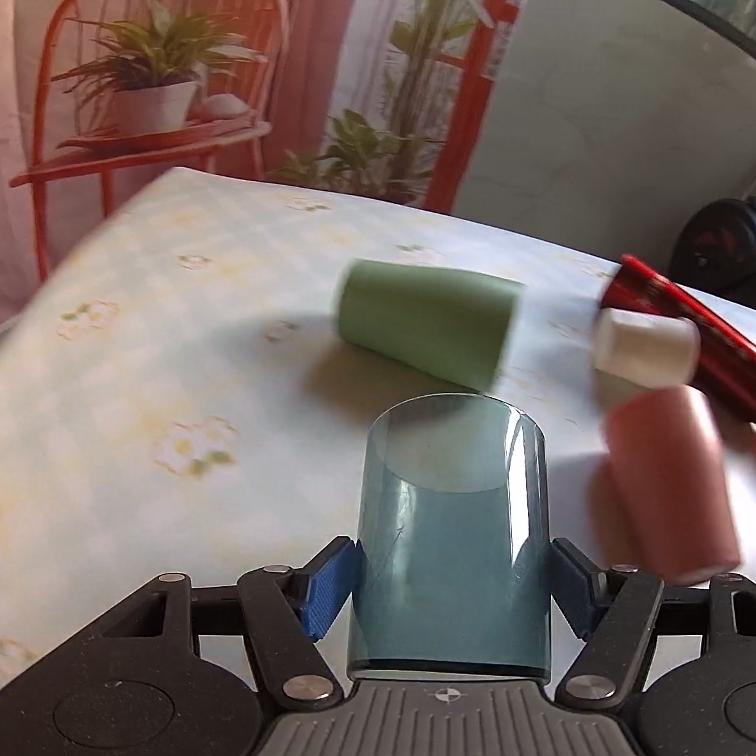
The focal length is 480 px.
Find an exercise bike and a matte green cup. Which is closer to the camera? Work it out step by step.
Exercise bike: at (740, 250), depth ≈ 106.0 cm
Matte green cup: at (442, 322), depth ≈ 25.8 cm
Compare the depths: 25.8 < 106.0
Answer: matte green cup
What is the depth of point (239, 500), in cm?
21.2
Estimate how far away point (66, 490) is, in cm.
18.2
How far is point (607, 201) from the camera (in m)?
1.326
